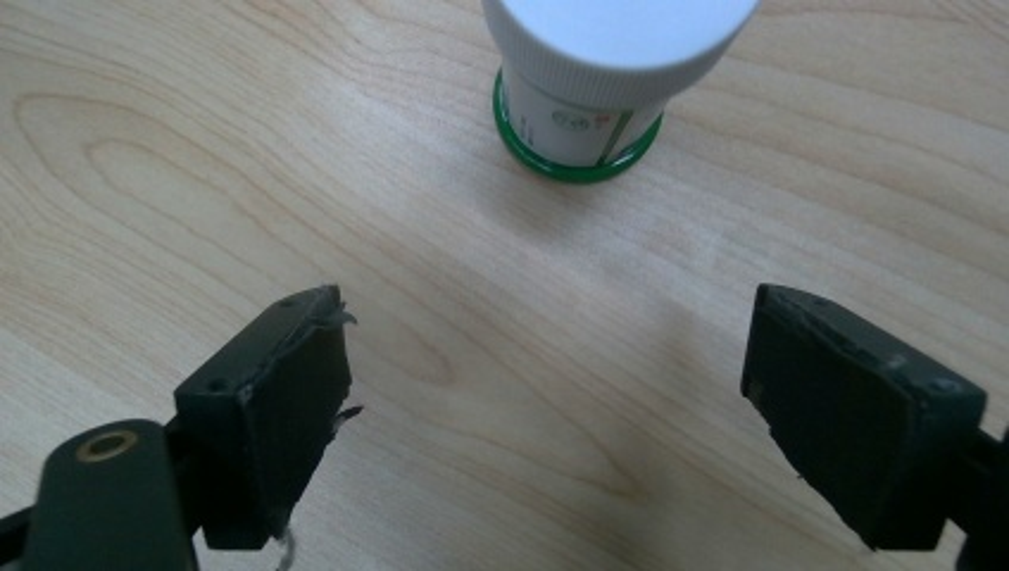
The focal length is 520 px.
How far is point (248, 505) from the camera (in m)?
0.065
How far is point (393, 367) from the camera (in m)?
0.116
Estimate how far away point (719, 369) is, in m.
0.115
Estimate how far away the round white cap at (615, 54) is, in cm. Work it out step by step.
Real span ≈ 3.0 cm
Opposite edges: (503, 54), (722, 54)
Span in pixels = 722 − 503 = 219 px
Distance from the camera = focal length × real span / span in pixels = 520 × 3.0 / 219 = 7.1 cm
